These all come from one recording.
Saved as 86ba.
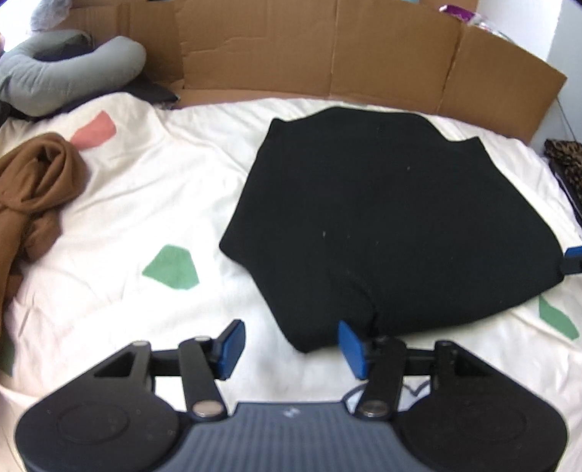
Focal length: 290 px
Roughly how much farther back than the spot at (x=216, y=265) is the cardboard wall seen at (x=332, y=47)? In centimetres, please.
18.9 centimeters
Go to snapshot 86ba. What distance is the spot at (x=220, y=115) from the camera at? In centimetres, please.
36.5 centimeters
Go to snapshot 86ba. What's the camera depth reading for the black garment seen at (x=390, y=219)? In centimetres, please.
22.4 centimeters
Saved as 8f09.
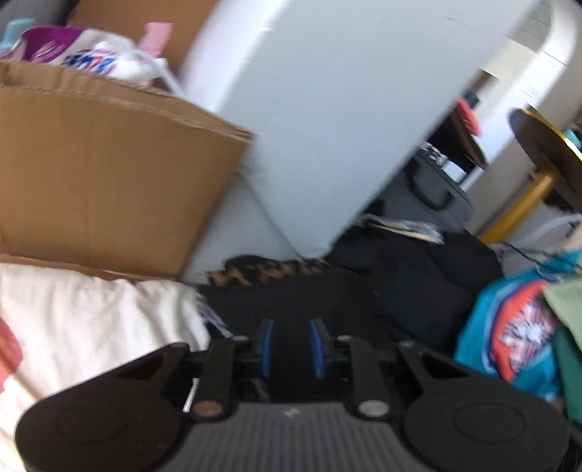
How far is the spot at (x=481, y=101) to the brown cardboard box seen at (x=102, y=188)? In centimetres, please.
332.1 centimeters
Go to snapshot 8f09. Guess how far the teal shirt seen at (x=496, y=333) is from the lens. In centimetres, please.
27.0 centimeters
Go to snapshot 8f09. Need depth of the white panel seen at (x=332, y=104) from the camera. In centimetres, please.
24.5 centimeters
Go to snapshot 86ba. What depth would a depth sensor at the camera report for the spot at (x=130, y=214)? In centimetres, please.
24.6 centimeters
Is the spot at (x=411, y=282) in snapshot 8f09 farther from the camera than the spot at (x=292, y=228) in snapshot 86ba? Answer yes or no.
yes
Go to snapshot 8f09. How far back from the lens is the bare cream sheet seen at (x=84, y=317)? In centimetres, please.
22.1 centimeters
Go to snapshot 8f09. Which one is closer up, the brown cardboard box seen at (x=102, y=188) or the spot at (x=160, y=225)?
the brown cardboard box seen at (x=102, y=188)
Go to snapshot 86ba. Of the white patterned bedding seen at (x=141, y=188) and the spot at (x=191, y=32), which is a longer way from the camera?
the spot at (x=191, y=32)
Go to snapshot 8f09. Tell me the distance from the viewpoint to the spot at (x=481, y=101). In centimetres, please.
224.8 centimeters
